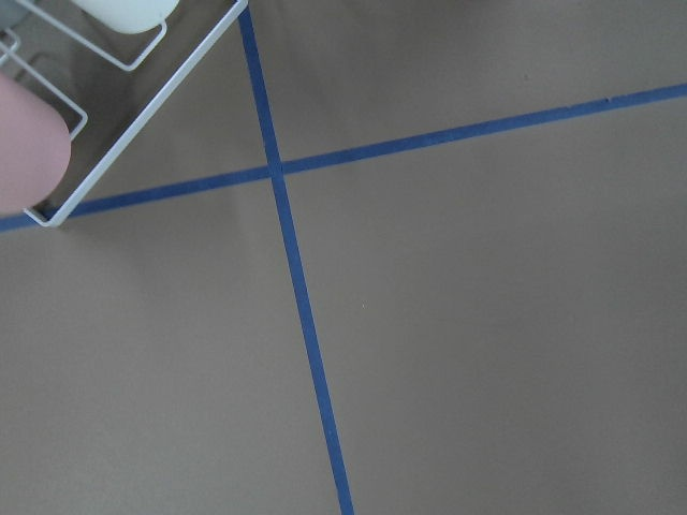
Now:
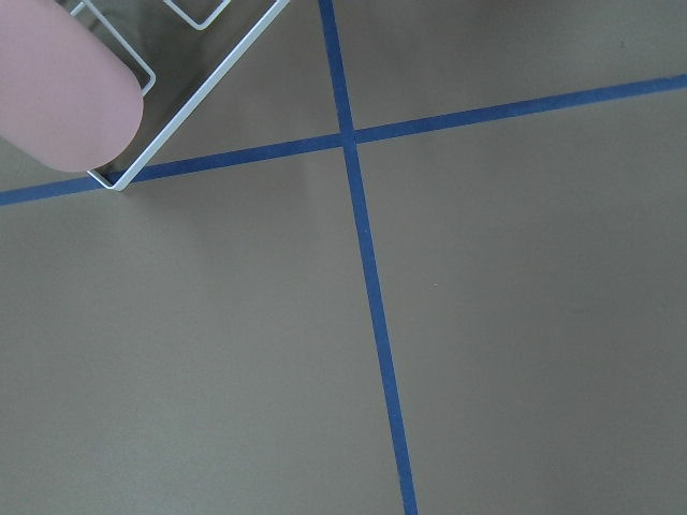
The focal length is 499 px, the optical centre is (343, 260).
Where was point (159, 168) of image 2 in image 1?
[94, 204]
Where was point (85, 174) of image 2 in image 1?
[21, 212]
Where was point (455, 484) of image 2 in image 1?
[390, 494]
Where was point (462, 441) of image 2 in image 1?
[395, 452]
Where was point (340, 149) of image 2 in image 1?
[269, 181]
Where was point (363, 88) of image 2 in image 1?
[288, 123]
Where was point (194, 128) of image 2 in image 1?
[127, 164]
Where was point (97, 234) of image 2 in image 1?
[34, 269]
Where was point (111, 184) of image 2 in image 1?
[47, 220]
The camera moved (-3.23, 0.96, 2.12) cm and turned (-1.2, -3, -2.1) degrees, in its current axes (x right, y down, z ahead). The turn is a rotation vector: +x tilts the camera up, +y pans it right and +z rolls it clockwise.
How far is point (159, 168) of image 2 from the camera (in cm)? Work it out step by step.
Match in image 1: (94, 204)
Lens distortion: small
Corrected for the turn = (94, 204) rotated by (1.2, 3, 2.1) degrees = (128, 186)
Disparity in x = 128 − 159 = -31 px
Pixels from centre = 128 − 343 = -215 px
Depth = (focal length × move right − pixels from centre × move ahead) ÷ disparity = (499 × (-3.23) − (-215) × 2.12) ÷ (-31) = (-1611.77 − (-455.8)) ÷ (-31) = -1155.97 ÷ (-31) = 37.3 cm
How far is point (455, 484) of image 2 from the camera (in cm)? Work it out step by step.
Match in image 1: (390, 494)
Lens distortion: small
Corrected for the turn = (390, 494) rotated by (1.2, 3, 2.1) degrees = (408, 485)
Disparity in x = 408 − 455 = -47 px
Pixels from centre = 408 − 343 = 65 px
Depth = (focal length × move right − pixels from centre × move ahead) ÷ disparity = (499 × (-3.23) − 65 × 2.12) ÷ (-47) = (-1611.77 − 137.8) ÷ (-47) = -1749.57 ÷ (-47) = 37.2 cm
